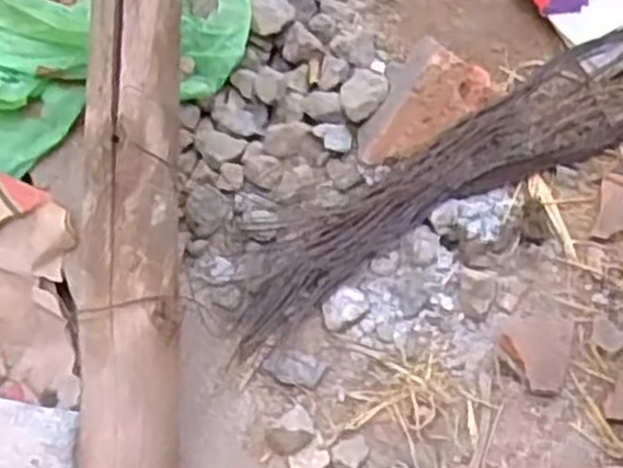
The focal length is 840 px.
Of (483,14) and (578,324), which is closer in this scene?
(578,324)

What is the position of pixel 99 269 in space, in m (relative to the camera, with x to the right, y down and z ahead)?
(-0.115, 0.019, 0.467)

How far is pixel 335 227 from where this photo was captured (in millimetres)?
534

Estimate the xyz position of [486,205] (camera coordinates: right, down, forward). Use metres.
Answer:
(0.118, -0.019, 0.558)

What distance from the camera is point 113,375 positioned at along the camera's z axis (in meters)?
0.454

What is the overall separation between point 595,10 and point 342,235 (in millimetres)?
260

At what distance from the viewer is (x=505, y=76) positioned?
23.97 inches

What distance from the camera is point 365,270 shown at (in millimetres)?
550

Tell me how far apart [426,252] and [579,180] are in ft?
0.408

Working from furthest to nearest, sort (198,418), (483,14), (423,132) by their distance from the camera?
(483,14)
(423,132)
(198,418)

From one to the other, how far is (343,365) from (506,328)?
0.107 metres

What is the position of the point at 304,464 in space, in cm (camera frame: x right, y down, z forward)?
(-0.3, 13.5, 50.4)

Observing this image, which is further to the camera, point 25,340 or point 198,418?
point 25,340

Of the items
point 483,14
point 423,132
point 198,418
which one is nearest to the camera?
point 198,418

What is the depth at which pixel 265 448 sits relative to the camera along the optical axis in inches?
20.11

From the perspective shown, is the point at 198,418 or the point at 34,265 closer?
the point at 198,418

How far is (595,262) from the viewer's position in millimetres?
546

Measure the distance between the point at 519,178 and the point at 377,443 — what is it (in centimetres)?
20.1

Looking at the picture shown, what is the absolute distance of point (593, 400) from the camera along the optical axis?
51.4 centimetres

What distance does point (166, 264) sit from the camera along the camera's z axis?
47.4 cm

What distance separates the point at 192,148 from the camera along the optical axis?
595 mm

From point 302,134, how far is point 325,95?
0.033 metres

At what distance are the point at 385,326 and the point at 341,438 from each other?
7.7 centimetres
